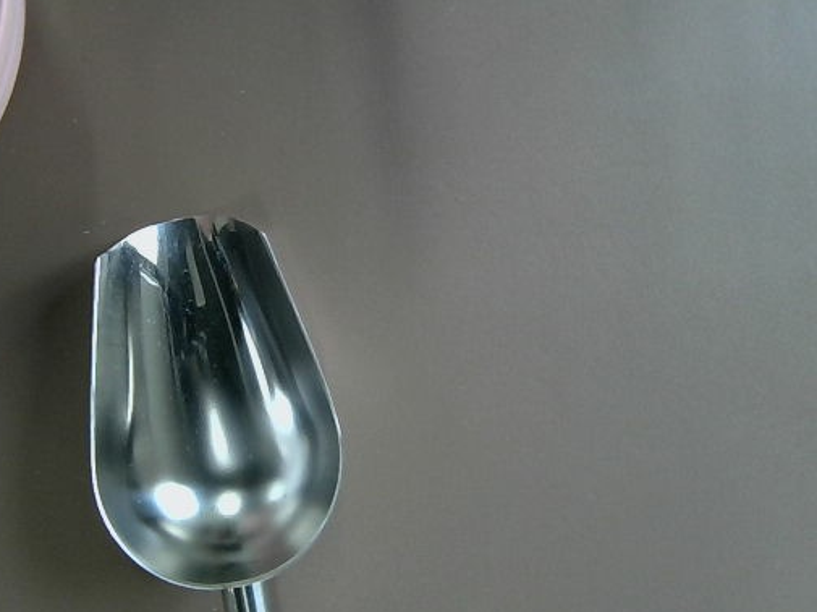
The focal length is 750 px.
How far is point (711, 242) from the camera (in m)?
0.342
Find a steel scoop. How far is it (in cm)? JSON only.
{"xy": [217, 436], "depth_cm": 30.9}
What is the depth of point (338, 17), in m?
0.324
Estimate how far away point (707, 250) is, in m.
0.342
